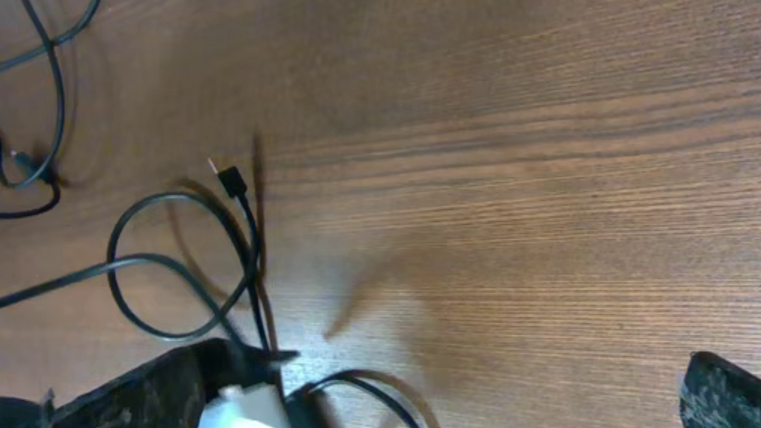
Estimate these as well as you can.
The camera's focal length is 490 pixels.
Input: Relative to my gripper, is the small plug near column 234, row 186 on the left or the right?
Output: left
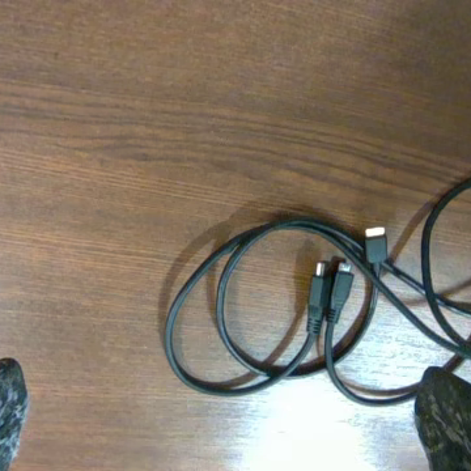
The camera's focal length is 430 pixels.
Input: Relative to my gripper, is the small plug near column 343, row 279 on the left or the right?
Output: right
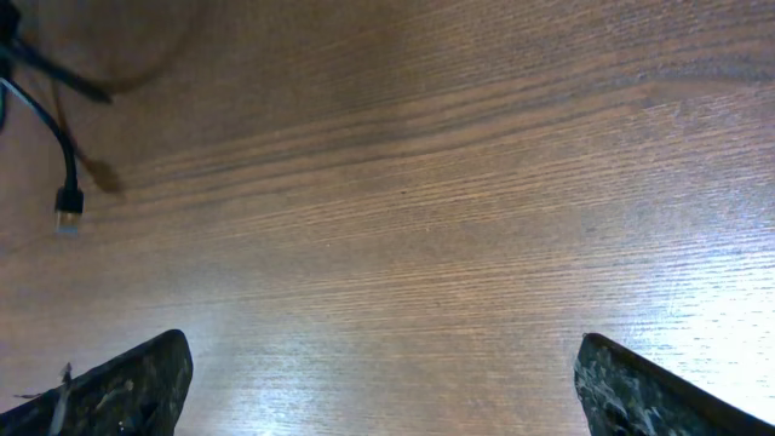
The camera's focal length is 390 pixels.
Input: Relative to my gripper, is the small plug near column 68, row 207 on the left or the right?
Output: left
